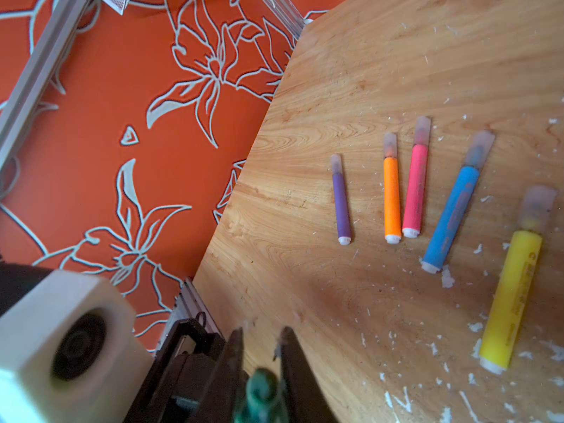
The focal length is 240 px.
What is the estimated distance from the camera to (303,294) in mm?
335

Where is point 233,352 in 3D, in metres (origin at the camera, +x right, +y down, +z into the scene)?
(-0.016, 0.043, 0.078)

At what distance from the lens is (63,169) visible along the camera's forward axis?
1.418ft

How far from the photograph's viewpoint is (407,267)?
0.835ft

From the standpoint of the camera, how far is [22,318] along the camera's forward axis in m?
0.06

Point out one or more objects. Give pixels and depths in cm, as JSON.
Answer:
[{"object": "translucent cap", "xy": [538, 204], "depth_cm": 19.8}]

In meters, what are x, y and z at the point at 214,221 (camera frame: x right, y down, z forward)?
(-0.188, 0.026, 0.641)

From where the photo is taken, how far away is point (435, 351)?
217 mm

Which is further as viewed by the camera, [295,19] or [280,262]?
[295,19]

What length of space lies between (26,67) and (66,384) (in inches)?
21.79

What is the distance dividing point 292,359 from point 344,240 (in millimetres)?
243

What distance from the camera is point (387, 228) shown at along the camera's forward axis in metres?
0.27

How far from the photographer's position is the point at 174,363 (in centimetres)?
12.2

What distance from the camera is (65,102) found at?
1.362ft

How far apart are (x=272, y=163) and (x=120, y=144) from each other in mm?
331

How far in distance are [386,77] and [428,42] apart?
5.9cm

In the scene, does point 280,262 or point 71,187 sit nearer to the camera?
point 280,262

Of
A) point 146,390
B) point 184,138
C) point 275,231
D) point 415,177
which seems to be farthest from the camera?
point 184,138
